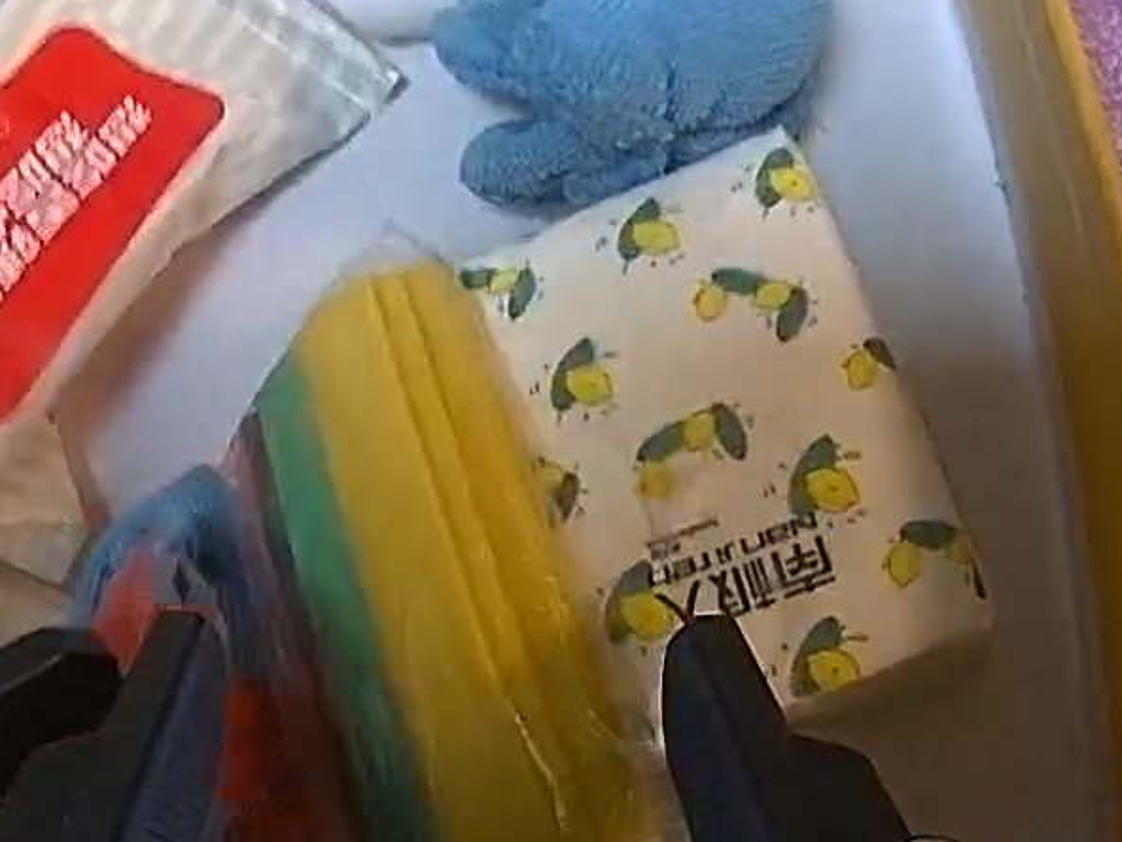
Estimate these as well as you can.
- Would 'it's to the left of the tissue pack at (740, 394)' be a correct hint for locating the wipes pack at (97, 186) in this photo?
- yes
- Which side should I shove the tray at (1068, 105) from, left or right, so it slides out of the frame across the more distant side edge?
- right
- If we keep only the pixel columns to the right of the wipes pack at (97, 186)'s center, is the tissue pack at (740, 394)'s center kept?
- yes
